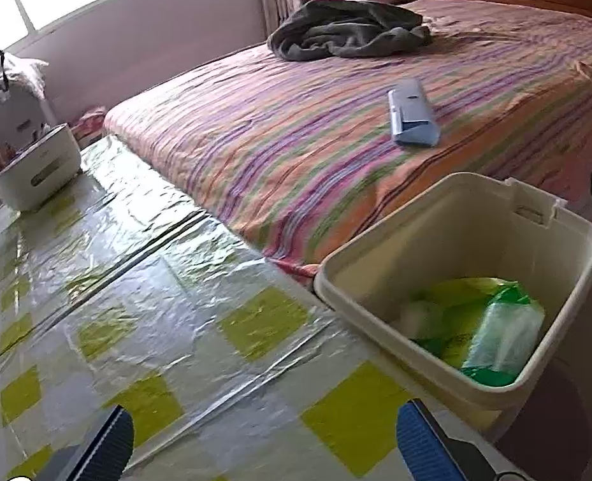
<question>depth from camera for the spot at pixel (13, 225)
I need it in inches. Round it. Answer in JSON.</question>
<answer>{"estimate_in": 27}</answer>
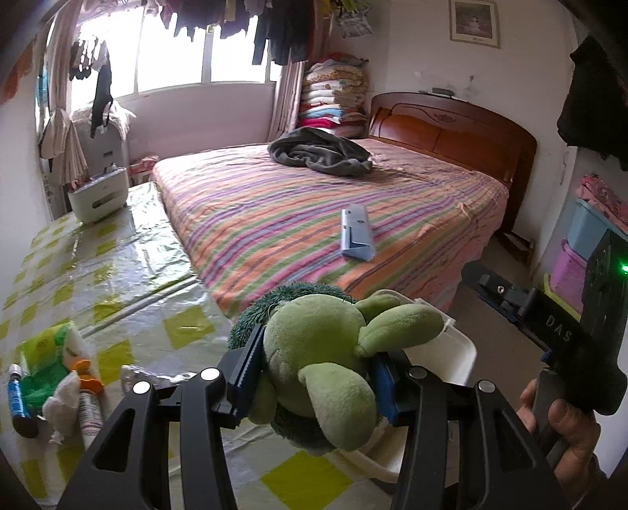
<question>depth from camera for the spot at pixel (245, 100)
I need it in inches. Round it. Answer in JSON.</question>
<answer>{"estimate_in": 85}</answer>
